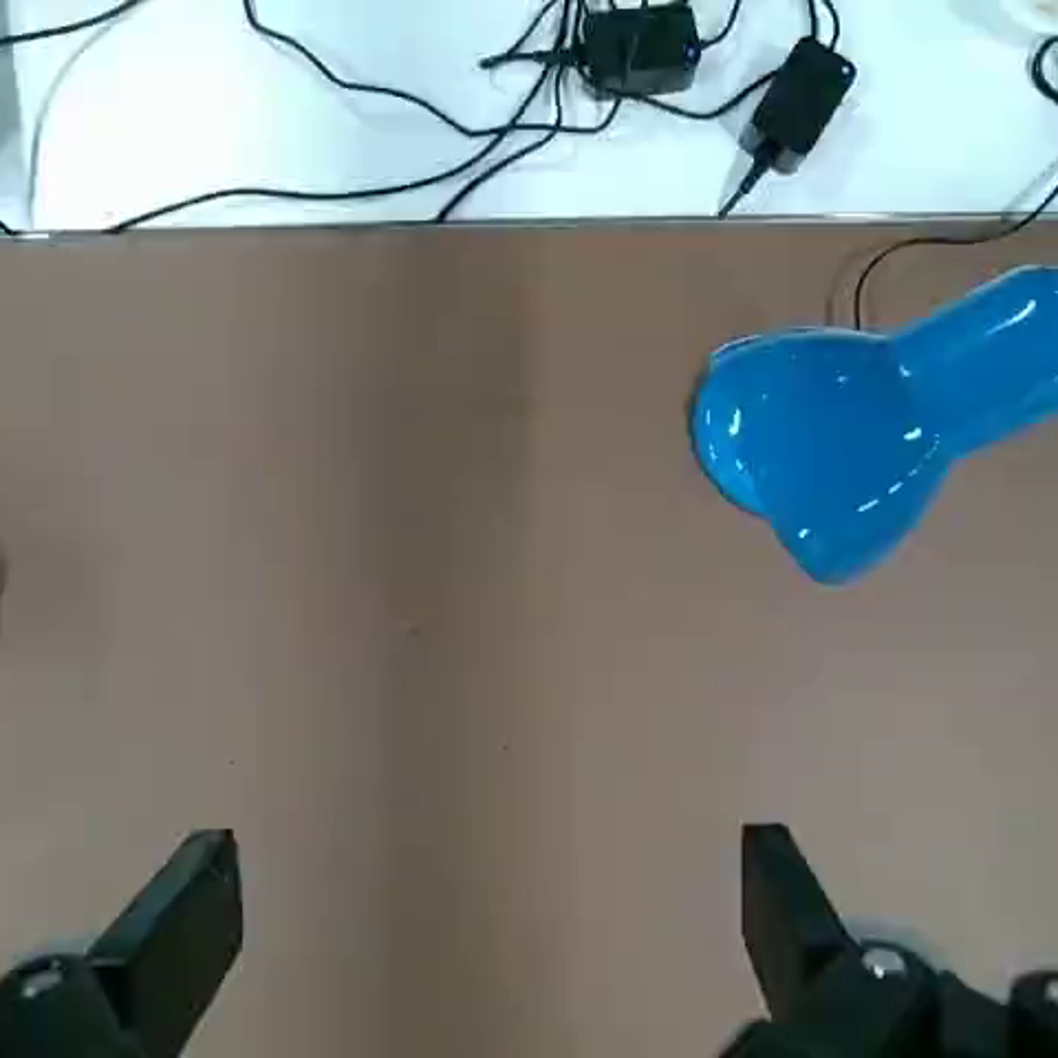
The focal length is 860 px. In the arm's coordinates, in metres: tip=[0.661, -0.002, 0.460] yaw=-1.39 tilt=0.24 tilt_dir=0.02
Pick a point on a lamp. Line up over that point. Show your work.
Lamp: pixel (829, 430)
Where the gripper would land: (512, 689)
Offset right in the picture ≈ 0.116 m
Offset up in the picture ≈ 0.108 m
Picture right, in the arm's axes = (cos(yaw), sin(yaw)) = (cos(-1.39), sin(-1.39)) = (0.180, -0.984)
Picture up, in the arm's axes = (-sin(yaw), cos(yaw)) = (0.984, 0.180)
Move = offset right * picture right + offset up * picture up = 0.116 * (0.180, -0.984) + 0.108 * (0.984, 0.180) = (0.127, -0.095) m
New position = tip + move = (0.661, -0.002) + (0.127, -0.095) = (0.788, -0.097) m
Length of the move = sqrt(0.127^2 + (-0.095)^2) = 0.159 m
Lined up before moving (within 0.02 m)? 0.159 >= 0.02, so no
